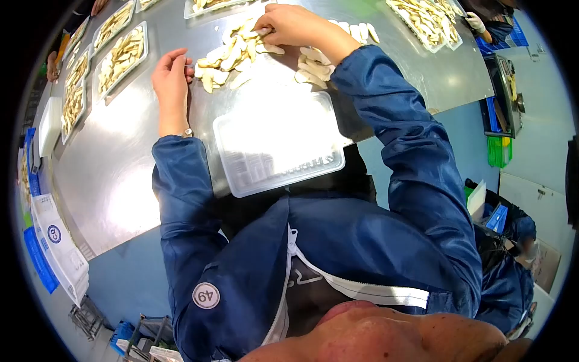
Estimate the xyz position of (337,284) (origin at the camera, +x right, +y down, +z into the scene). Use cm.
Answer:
(3.1, 8.4, 13.4)

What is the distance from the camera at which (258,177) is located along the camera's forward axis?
1.107ft

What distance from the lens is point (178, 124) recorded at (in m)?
0.247

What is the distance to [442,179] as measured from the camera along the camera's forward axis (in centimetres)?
17.6

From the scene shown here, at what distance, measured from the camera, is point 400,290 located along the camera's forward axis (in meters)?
0.111

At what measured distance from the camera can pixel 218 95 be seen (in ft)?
0.970

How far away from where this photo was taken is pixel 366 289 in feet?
0.391

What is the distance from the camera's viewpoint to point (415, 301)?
103mm

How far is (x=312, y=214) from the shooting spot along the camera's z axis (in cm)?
22.1

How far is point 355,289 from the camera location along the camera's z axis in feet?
0.406

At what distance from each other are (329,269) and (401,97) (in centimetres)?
22.8

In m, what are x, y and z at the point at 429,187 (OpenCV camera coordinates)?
(0.159, 0.007, 0.187)

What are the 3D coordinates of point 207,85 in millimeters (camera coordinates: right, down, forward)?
(-170, -179, 279)
